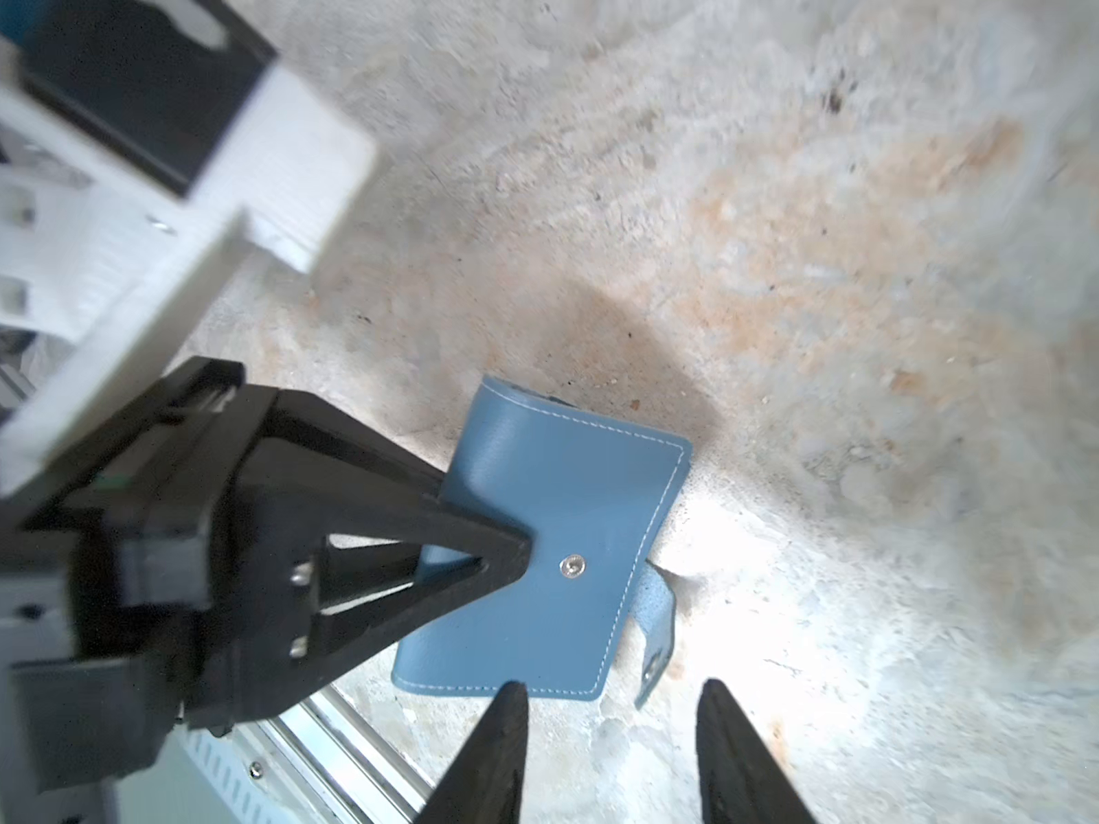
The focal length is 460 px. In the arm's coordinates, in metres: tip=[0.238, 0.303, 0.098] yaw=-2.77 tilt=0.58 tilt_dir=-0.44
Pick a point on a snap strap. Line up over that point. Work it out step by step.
Snap strap: pixel (656, 627)
Going straight down, the gripper lands at: (694, 574)
Offset right in the picture: about -0.012 m
Offset up in the picture: about -0.017 m
Picture right, in the arm's axes = (cos(yaw), sin(yaw)) = (cos(-2.77), sin(-2.77)) = (-0.932, -0.363)
Picture up, in the arm's axes = (-sin(yaw), cos(yaw)) = (0.363, -0.932)
Move = offset right * picture right + offset up * picture up = -0.012 * (-0.932, -0.363) + (-0.017) * (0.363, -0.932) = (0.005, 0.020) m
New position = tip + move = (0.238, 0.303) + (0.005, 0.020) = (0.243, 0.323) m
Length of the move = sqrt(0.005^2 + 0.020^2) = 0.021 m
Lined up before the move (within 0.02 m)? 0.021 >= 0.02, so no
